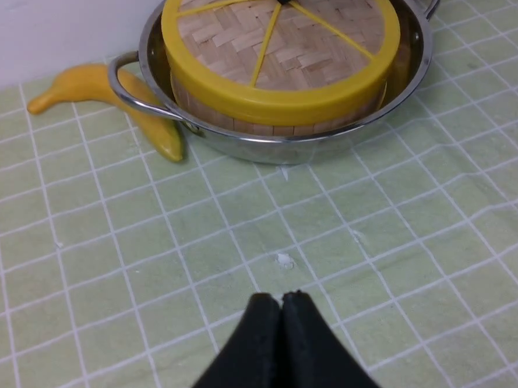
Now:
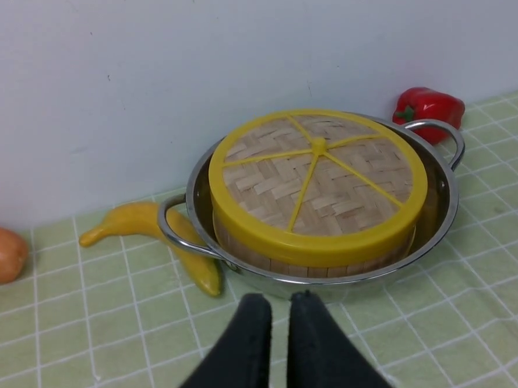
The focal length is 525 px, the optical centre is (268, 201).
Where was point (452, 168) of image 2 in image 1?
[427, 18]
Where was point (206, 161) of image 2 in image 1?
[159, 14]
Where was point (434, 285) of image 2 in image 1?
[402, 143]
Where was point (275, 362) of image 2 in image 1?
[241, 223]
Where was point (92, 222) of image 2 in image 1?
[40, 88]
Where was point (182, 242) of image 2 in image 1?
[137, 102]
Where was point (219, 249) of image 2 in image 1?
[178, 109]
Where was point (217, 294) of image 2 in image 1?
[179, 159]
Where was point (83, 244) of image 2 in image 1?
[32, 111]
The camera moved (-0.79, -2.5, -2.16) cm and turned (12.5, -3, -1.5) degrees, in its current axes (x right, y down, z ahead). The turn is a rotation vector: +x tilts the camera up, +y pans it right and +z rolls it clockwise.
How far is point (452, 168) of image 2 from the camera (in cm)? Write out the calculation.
Match in image 1: (427, 18)
Lens distortion: small
Without the rotation = (427, 18) rotated by (-12.5, 3, 1.5) degrees = (452, 142)
Shift in y = 142 - 168 = -26 px
Pixels from centre = 142 - 201 = -59 px
Depth = (focal length * move down - pixels from centre * move ahead) / shift = (525 * (-2.5) - (-59) * (-2.16)) / (-26) = (-1312.5 - 127.44) / (-26) = -1439.94 / (-26) = 55.4 cm
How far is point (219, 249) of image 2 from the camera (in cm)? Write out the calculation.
Match in image 1: (178, 109)
Lens distortion: small
Without the rotation = (178, 109) rotated by (-12.5, 3, 1.5) degrees = (208, 223)
Shift in y = 223 - 249 = -26 px
Pixels from centre = 223 - 201 = 22 px
Depth = (focal length * move down - pixels from centre * move ahead) / shift = (525 * (-2.5) - 22 * (-2.16)) / (-26) = (-1312.5 - (-47.52)) / (-26) = -1264.98 / (-26) = 48.7 cm
